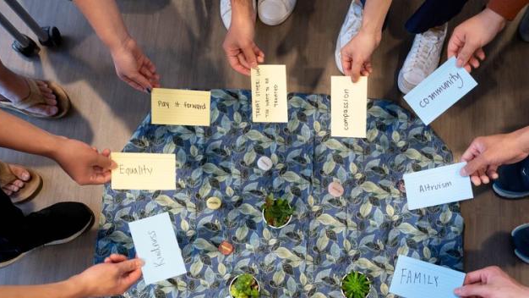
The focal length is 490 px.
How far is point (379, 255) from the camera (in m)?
1.031
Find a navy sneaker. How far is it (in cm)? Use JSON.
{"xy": [40, 234], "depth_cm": 102.3}
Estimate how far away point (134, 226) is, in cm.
101.4
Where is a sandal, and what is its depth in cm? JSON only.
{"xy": [26, 101], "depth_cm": 107.9}
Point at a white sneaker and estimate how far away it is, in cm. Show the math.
Location: (422, 57)
Edges: (401, 91), (444, 24)
Apparent span = √((444 − 401)² + (91 − 24)²) = 80 px
Actual span ≈ 18.0 cm
Depth = focal length × actual span ÷ apparent span = 490 × 18.0 ÷ 80 = 110.2 cm
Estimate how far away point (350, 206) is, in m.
1.048
